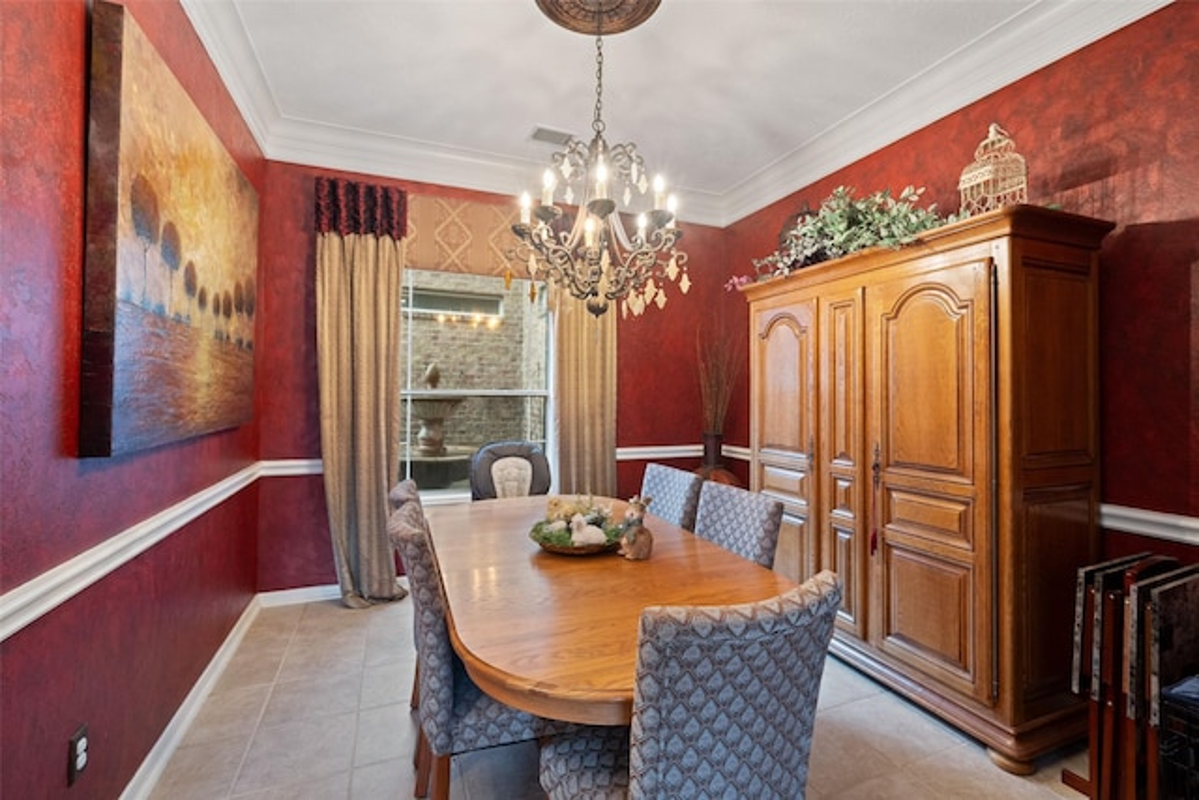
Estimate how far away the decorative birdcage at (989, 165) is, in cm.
224.2
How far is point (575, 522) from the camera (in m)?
2.100
